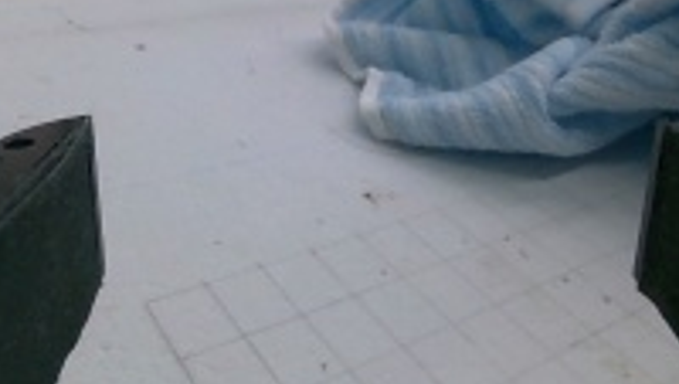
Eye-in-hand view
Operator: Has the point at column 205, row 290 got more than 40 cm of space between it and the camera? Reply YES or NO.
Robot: NO
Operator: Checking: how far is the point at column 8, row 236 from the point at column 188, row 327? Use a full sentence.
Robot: The distance from the point at column 8, row 236 to the point at column 188, row 327 is 14.1 cm.
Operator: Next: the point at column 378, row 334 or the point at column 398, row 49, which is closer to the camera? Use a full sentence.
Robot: Of the point at column 378, row 334 and the point at column 398, row 49, nearest the camera position is the point at column 378, row 334.
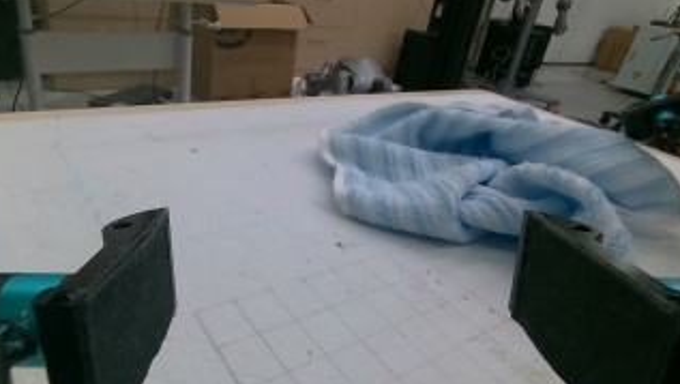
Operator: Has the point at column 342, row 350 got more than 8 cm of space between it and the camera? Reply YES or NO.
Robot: YES
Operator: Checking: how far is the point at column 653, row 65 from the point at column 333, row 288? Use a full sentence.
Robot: The distance from the point at column 653, row 65 to the point at column 333, row 288 is 436.8 cm.
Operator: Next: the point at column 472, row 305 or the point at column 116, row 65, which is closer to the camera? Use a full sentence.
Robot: Of the point at column 472, row 305 and the point at column 116, row 65, nearest the camera position is the point at column 472, row 305.
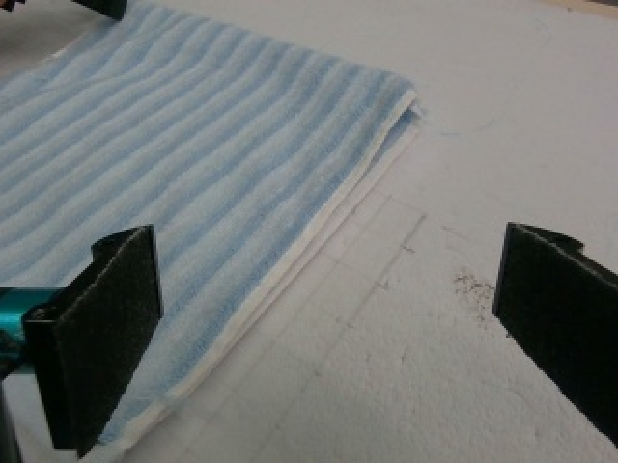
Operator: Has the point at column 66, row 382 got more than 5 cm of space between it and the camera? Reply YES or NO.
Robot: YES
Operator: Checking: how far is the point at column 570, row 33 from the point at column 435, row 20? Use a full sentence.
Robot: The distance from the point at column 570, row 33 to the point at column 435, row 20 is 9.6 cm.
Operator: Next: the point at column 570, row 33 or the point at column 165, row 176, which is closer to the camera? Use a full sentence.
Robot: Of the point at column 570, row 33 and the point at column 165, row 176, nearest the camera position is the point at column 165, row 176.
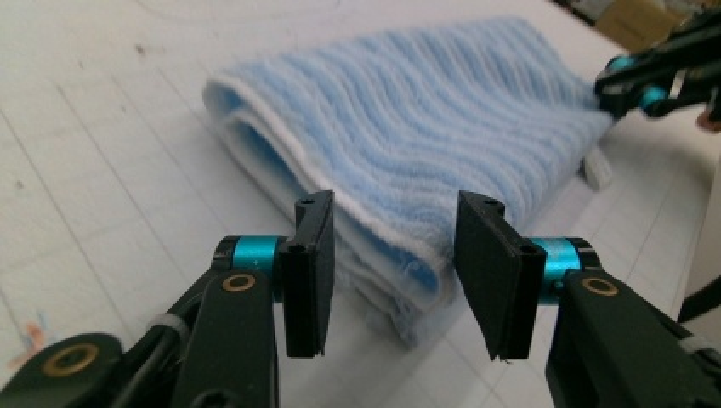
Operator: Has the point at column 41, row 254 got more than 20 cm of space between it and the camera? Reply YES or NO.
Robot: NO
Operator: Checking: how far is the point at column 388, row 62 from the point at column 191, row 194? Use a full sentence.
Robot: The distance from the point at column 388, row 62 to the point at column 191, row 194 is 11.4 cm.
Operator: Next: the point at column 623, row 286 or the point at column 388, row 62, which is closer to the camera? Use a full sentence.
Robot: Of the point at column 623, row 286 and the point at column 388, row 62, nearest the camera position is the point at column 623, row 286.
